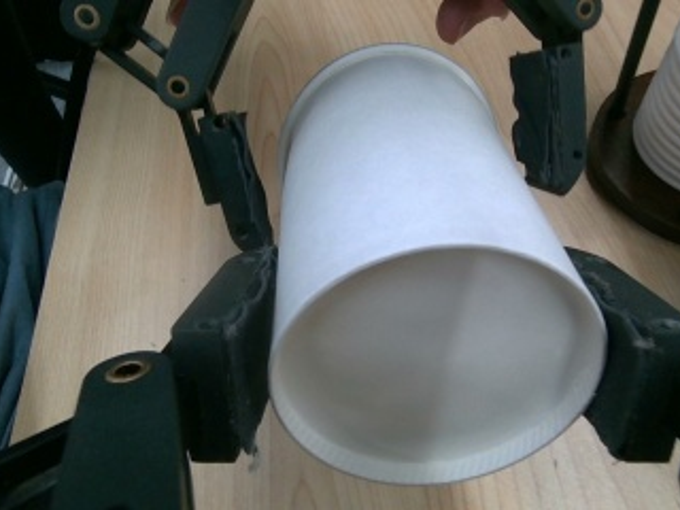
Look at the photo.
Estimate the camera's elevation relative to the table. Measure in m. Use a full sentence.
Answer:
The lens's height over the table is 0.19 meters.
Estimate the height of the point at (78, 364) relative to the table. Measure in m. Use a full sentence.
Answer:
Measured up from the table, the point at (78, 364) is at 0.00 meters.
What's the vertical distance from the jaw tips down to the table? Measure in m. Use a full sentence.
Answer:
The fingertips are 0.09 meters off the table.
